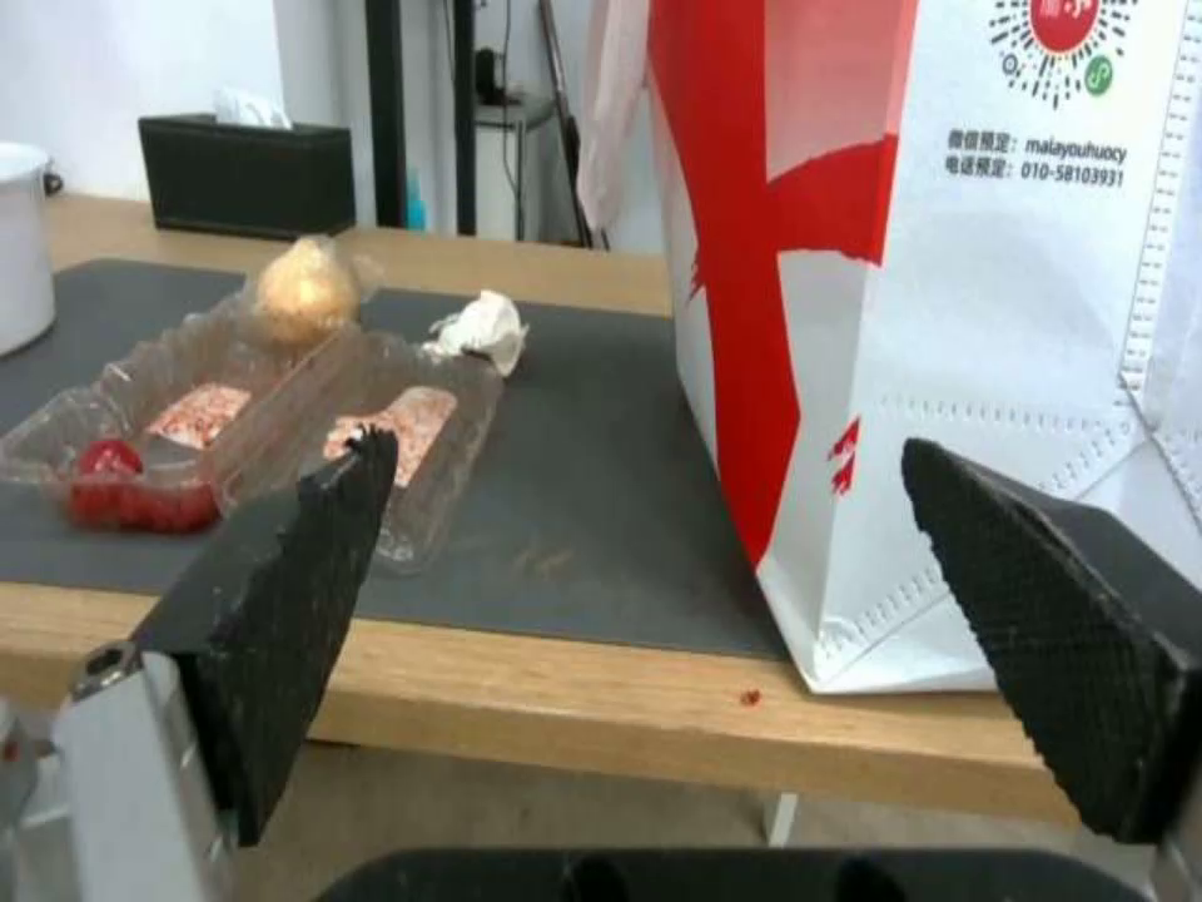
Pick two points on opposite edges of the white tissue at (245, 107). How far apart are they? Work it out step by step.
Real size: about 8.5 cm
Edges: (215, 104), (282, 111)
Size in the image = sqrt((282 - 215)^2 + (111 - 104)^2) = 67 px
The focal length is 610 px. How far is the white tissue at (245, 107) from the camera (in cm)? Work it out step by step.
Depth = focal length * real size / size in the image = 610 * 8.5 / 67 = 77.4 cm
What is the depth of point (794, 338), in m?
0.24
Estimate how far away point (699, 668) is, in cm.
27.7
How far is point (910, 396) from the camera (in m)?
0.23
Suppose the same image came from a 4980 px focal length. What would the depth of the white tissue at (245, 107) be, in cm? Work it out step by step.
Depth = focal length * real size / size in the image = 4980 * 8.5 / 67 = 631.8 cm
